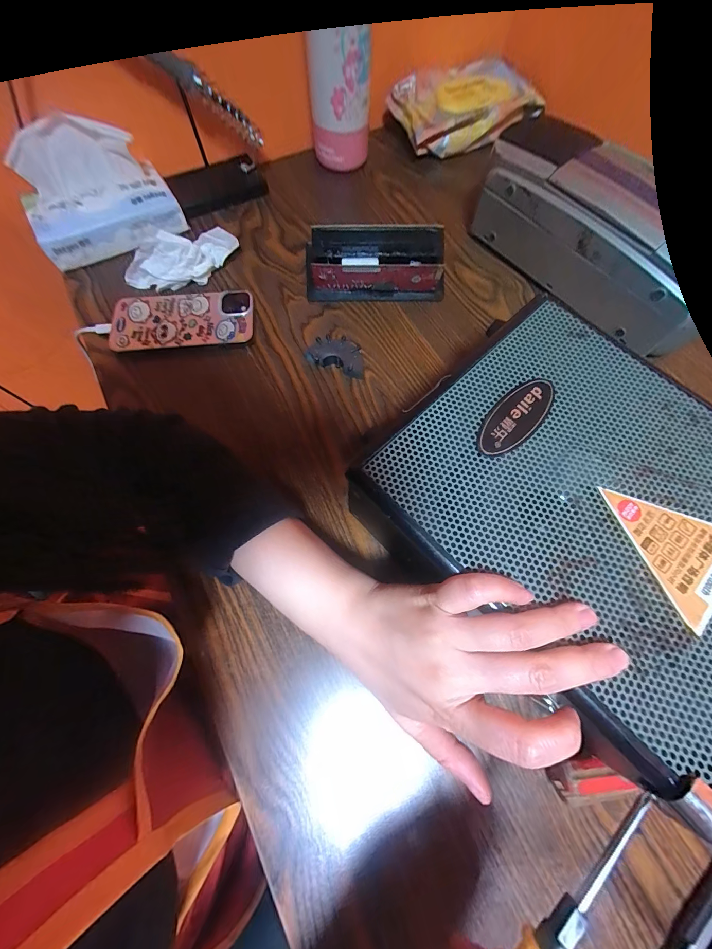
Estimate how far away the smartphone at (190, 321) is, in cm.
34.8
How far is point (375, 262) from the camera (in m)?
0.33
